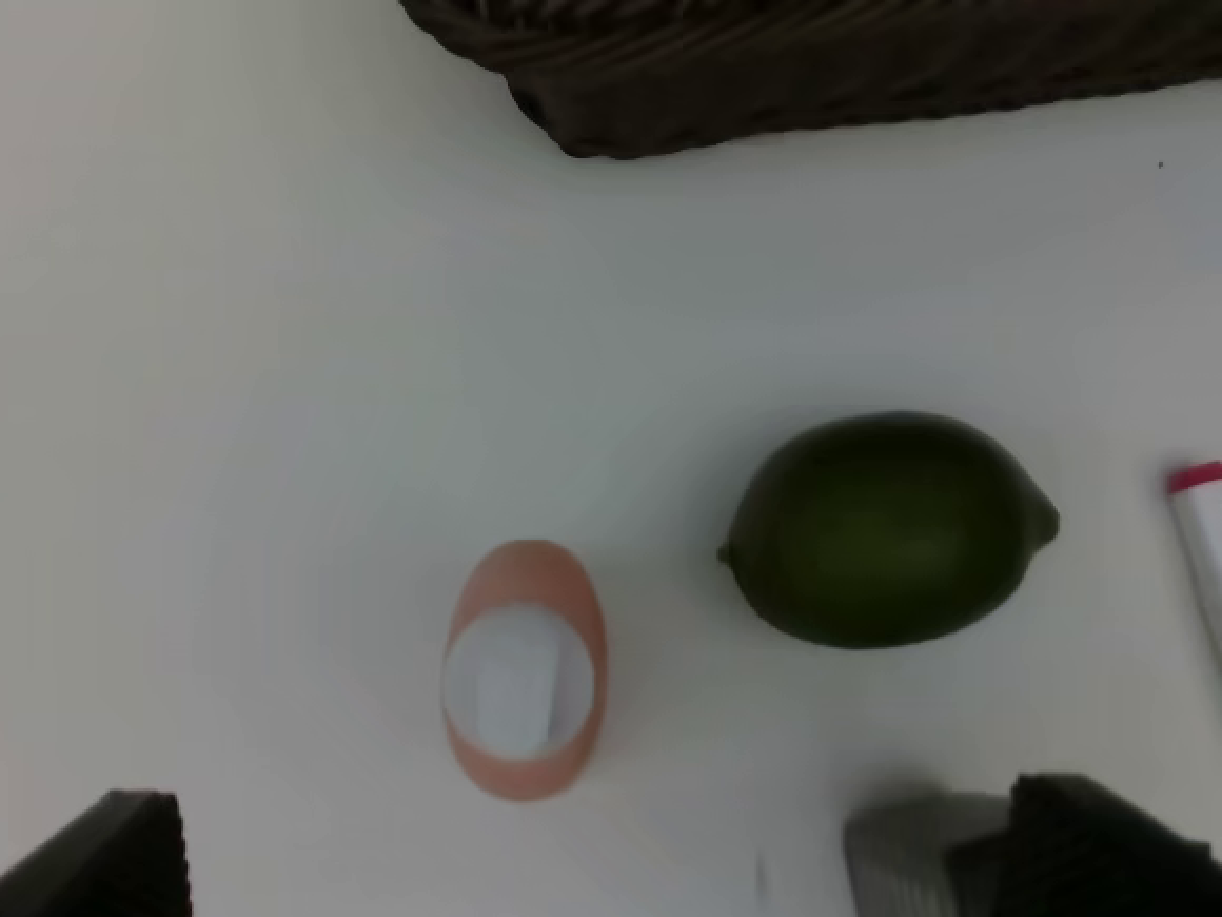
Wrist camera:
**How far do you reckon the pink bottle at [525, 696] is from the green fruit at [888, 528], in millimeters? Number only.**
110

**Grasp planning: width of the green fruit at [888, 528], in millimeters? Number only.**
68

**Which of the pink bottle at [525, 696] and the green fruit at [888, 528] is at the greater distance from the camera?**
green fruit

